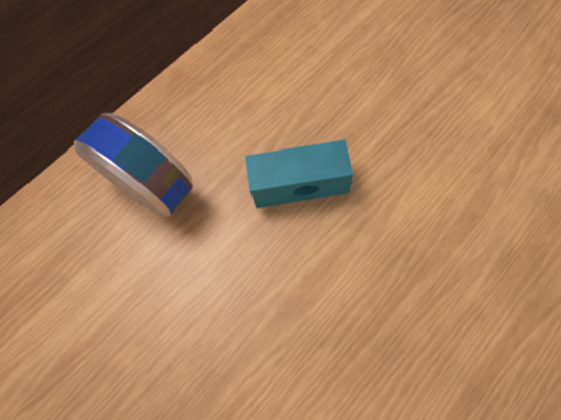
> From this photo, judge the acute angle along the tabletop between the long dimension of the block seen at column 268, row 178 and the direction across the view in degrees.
9
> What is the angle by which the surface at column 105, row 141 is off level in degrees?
6
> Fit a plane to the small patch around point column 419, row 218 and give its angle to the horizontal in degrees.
0
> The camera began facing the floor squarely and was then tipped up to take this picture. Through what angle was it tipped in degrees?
20
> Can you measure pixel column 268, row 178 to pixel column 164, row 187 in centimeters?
7
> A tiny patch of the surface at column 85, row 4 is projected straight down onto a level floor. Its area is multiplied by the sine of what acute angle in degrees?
0
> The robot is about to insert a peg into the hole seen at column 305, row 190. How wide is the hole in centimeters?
2
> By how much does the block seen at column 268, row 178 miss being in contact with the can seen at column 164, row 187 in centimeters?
4
